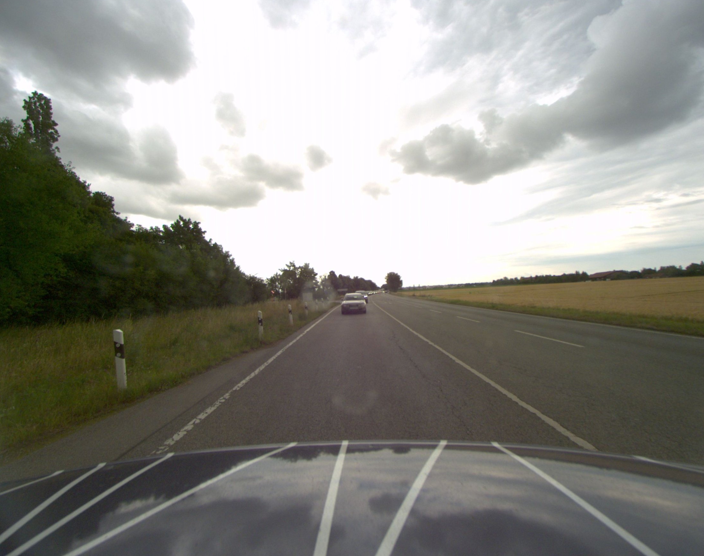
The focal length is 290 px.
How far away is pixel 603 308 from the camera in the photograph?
17796 mm

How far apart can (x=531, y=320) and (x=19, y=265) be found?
2197cm

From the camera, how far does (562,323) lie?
12.6 meters

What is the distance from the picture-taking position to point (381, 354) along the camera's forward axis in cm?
748

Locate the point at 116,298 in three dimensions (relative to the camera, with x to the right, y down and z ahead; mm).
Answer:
(-13580, 1190, 16460)

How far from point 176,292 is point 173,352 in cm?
1431

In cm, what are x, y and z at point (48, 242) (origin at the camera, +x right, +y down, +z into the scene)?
(-1057, -120, 999)

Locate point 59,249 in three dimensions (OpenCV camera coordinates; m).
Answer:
(-10.44, -0.98, 10.24)

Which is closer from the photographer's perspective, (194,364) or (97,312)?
(194,364)

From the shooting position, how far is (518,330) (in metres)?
11.2

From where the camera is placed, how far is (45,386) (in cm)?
499

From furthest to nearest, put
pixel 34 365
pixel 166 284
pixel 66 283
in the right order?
pixel 166 284
pixel 66 283
pixel 34 365

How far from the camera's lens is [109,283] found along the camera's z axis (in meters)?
15.7

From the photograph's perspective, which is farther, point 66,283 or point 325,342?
point 66,283

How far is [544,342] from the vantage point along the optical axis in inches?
338

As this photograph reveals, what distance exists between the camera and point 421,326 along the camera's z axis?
1300 centimetres

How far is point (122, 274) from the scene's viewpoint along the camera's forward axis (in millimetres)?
17296

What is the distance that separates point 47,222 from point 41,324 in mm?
6901

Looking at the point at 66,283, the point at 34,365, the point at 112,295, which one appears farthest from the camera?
the point at 112,295

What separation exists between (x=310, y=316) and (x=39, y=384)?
555 inches

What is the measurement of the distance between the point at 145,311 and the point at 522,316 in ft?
73.1

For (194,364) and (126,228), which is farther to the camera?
(126,228)

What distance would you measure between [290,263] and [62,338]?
196 feet
